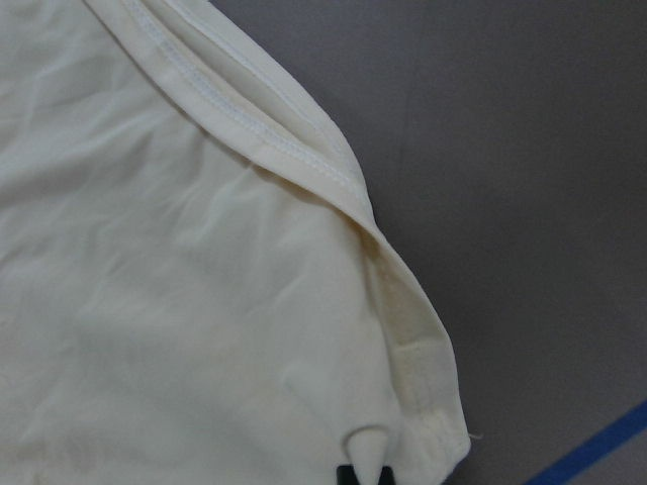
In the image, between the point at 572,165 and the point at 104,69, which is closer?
the point at 572,165

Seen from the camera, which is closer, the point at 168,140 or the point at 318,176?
the point at 318,176

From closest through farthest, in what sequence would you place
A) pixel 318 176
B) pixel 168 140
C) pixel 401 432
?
1. pixel 401 432
2. pixel 318 176
3. pixel 168 140

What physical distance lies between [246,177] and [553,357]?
16.4 cm

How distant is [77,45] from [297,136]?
0.442 ft

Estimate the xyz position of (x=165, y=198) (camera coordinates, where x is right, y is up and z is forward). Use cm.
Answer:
(-8.0, 2.1, 23.4)

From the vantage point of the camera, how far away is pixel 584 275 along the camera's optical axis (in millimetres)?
211

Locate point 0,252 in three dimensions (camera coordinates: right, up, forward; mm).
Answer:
(-169, -6, 242)

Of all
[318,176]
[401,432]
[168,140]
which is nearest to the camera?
[401,432]

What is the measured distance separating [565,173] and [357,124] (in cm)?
9.9

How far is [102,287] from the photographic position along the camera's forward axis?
0.234m

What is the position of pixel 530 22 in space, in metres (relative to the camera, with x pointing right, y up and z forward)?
(0.097, 0.103, 0.220)

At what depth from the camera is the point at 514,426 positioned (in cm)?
21.3

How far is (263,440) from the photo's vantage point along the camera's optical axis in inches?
8.17

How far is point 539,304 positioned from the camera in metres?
0.214

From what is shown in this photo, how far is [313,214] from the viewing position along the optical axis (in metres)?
0.210

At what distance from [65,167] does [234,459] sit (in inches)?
6.70

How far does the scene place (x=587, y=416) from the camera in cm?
20.9

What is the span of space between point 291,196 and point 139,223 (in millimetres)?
81

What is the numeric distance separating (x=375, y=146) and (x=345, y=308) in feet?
0.275

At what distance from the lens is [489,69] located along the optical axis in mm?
222

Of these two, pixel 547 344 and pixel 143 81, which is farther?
pixel 143 81

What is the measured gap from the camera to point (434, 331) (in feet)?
0.625
